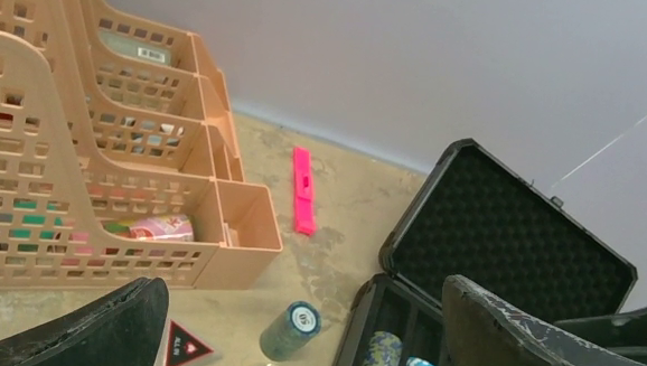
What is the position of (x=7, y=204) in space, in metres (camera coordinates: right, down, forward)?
(-0.219, 0.015, 0.332)

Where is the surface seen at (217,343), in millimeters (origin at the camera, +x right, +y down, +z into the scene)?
(-109, 164, 487)

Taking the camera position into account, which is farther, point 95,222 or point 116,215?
point 116,215

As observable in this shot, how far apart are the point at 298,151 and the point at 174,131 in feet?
0.76

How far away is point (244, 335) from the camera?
1.665 feet

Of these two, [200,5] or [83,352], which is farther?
[200,5]

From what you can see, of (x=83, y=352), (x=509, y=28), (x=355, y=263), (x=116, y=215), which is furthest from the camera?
(x=509, y=28)

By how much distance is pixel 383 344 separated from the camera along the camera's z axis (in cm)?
51.4

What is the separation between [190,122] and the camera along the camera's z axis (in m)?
0.54

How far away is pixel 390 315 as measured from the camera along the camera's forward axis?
586mm

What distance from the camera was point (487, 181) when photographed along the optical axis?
65.3 centimetres

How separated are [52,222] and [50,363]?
31.9cm

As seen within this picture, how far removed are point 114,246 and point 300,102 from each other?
42.1 cm

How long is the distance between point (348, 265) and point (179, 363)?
27.3cm

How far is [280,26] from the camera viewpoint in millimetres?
655

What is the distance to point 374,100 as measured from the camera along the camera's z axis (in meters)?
0.78

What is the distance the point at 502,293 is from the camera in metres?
0.65

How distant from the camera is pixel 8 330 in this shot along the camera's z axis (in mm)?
397

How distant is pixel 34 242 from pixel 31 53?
0.19 m

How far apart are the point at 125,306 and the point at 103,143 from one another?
46.7 cm

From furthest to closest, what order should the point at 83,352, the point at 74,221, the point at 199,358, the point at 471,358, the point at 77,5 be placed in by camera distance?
1. the point at 199,358
2. the point at 77,5
3. the point at 74,221
4. the point at 471,358
5. the point at 83,352

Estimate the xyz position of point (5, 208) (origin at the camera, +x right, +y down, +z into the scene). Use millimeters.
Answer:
(-223, 18, 335)
